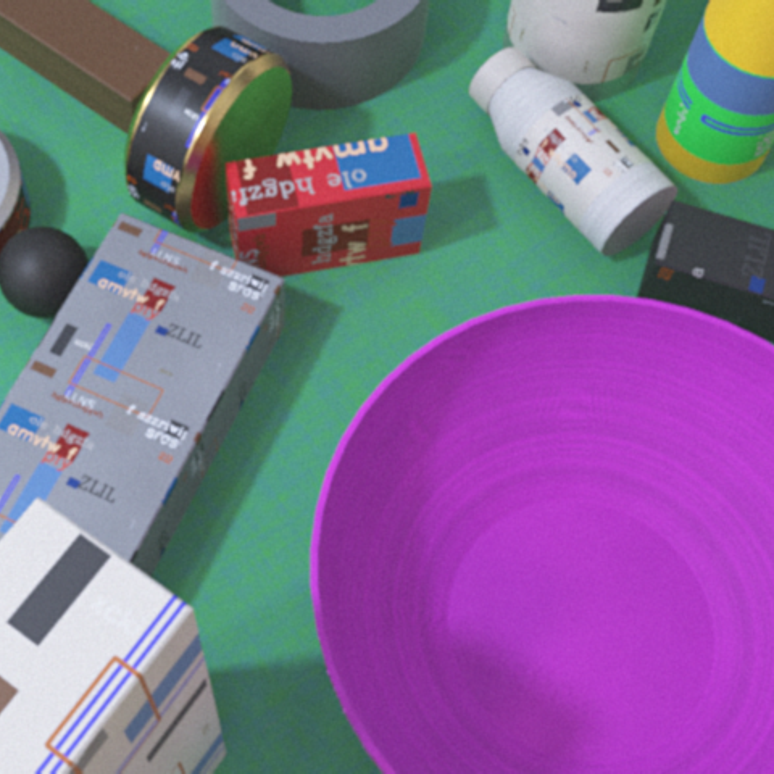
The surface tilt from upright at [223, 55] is 76 degrees.
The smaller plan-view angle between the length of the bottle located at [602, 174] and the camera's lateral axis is 53 degrees.
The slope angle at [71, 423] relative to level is 0 degrees.
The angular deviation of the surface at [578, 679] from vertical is 90 degrees.
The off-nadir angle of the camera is 26 degrees.
